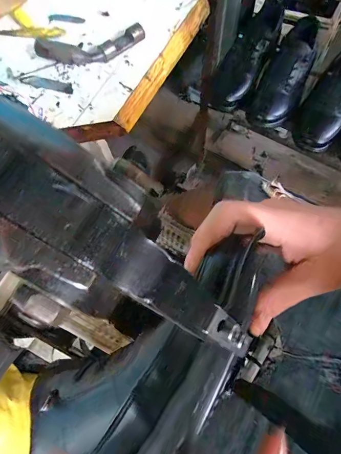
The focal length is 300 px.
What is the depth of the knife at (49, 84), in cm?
43.9
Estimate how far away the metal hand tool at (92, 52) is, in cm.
44.8
